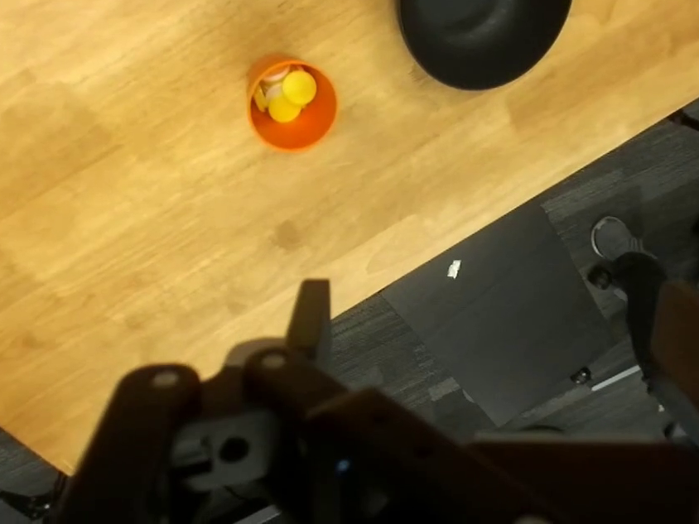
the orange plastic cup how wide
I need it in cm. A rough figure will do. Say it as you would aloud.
eight centimetres
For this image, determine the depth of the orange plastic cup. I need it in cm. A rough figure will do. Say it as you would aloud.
fifty-five centimetres
